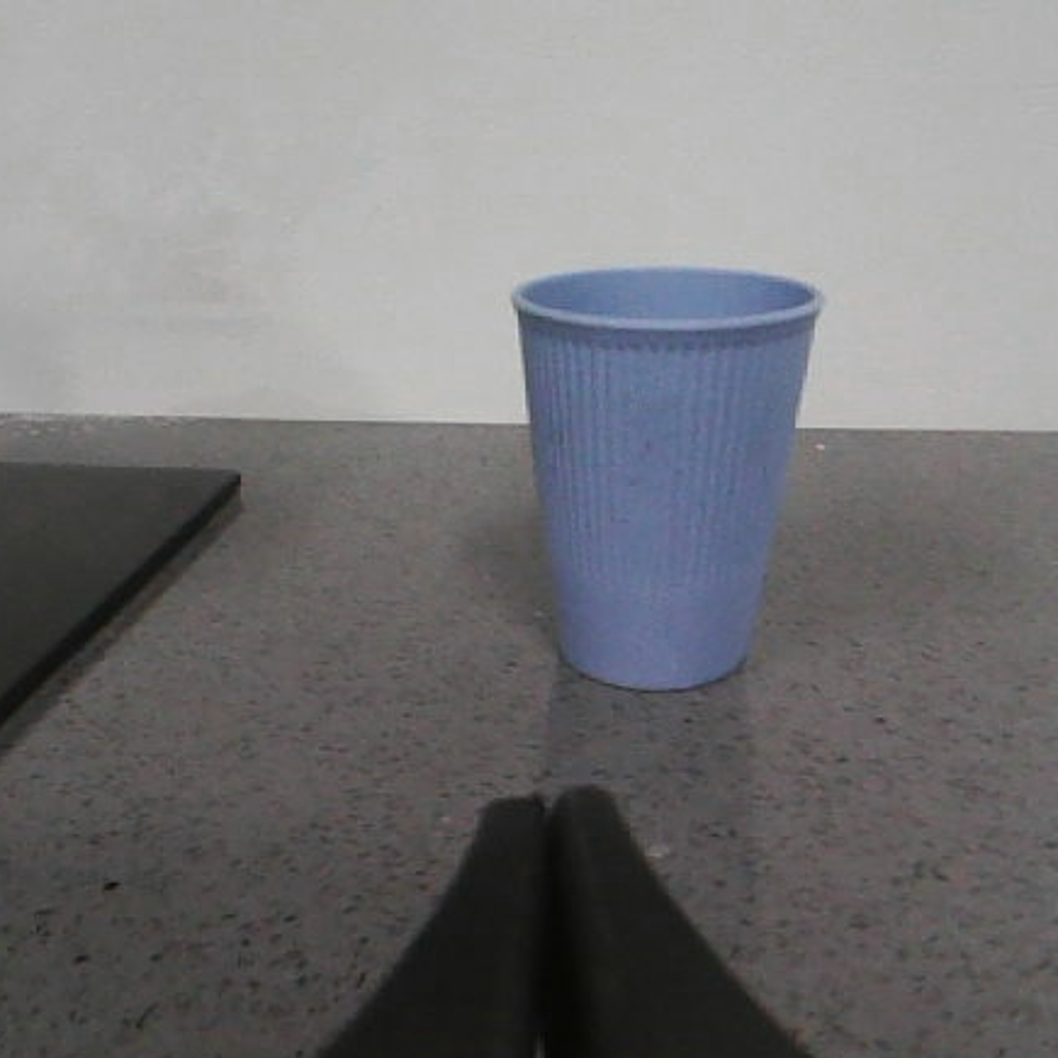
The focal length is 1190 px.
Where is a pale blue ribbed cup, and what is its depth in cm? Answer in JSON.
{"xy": [662, 370], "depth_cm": 28.1}
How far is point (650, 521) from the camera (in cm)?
30.2
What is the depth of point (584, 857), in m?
0.10
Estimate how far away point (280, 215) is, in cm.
55.0
